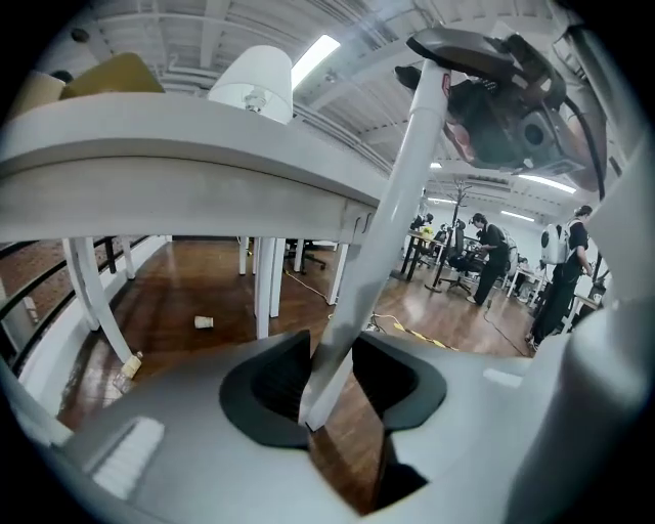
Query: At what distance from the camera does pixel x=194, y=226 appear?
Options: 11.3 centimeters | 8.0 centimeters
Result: 8.0 centimeters
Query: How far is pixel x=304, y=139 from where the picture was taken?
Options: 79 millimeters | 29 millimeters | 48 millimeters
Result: 79 millimeters
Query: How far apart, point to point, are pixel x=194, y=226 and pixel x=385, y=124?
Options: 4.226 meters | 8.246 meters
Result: 4.226 meters
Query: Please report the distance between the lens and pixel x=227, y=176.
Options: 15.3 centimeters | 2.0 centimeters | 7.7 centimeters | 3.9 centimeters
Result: 7.7 centimeters
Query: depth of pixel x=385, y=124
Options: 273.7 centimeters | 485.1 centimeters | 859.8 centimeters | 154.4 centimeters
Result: 273.7 centimeters
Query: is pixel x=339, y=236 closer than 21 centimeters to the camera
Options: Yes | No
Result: Yes
